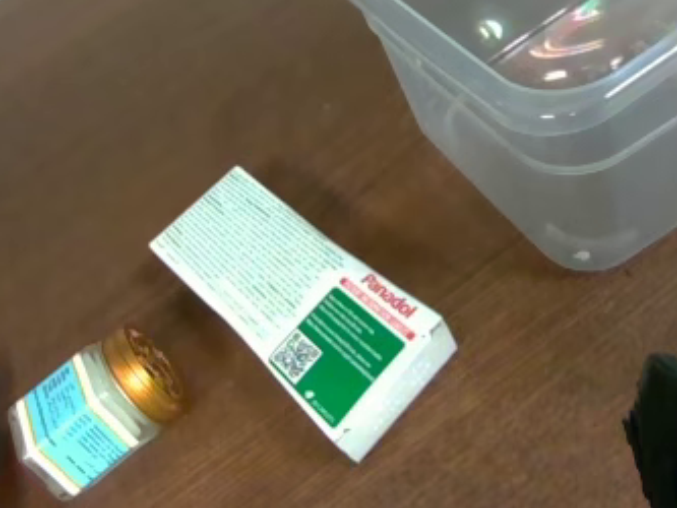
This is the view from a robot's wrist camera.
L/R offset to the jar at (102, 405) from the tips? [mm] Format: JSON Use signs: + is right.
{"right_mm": -73}
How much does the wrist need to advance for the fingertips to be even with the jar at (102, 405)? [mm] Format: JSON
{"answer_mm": 92}
